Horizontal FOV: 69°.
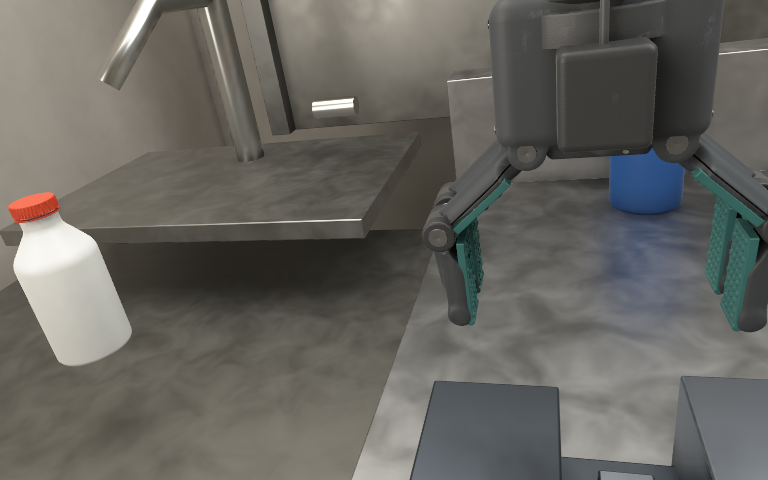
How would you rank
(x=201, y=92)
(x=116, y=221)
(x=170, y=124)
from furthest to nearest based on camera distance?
(x=201, y=92)
(x=170, y=124)
(x=116, y=221)

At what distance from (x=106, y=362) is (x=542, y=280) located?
23.67 inches

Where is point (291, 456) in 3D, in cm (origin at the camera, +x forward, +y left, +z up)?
(58.0, 9.5, -22.3)

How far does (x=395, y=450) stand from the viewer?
43.6 cm

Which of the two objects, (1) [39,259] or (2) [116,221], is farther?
(2) [116,221]

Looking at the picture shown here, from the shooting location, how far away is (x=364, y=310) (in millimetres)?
811

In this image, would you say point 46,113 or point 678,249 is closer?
point 678,249

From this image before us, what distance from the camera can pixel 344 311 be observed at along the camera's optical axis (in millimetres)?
816

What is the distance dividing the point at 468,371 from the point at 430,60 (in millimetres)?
941

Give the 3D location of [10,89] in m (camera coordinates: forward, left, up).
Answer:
(1.307, 0.869, 0.350)

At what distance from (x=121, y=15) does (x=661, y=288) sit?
1667 millimetres

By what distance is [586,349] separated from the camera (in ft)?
1.674

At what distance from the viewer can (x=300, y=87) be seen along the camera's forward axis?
1391mm

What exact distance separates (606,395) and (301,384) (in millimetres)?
364

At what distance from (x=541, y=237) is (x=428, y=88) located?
699mm

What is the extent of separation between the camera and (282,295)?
0.885 m

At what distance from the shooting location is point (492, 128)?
86.8cm

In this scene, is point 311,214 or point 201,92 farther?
point 201,92

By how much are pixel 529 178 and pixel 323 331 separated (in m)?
0.402

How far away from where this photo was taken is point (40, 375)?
782 millimetres

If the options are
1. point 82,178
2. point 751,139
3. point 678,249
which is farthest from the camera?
point 82,178

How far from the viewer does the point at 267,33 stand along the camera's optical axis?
1.309 m

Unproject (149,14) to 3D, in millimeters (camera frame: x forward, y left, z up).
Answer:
(846, 353, 340)
